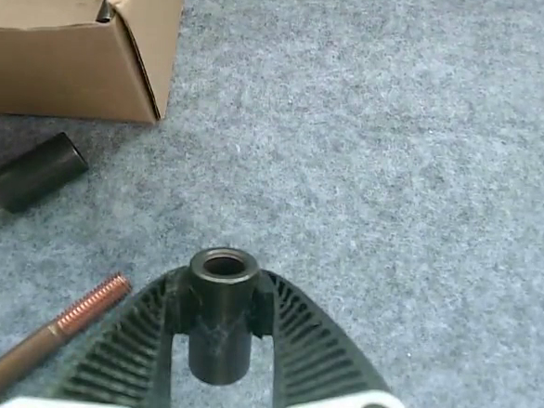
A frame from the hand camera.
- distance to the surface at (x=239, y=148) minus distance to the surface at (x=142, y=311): 3 inches
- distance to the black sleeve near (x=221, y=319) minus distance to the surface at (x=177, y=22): -4 inches
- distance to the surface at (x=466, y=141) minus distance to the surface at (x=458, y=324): 1 inch
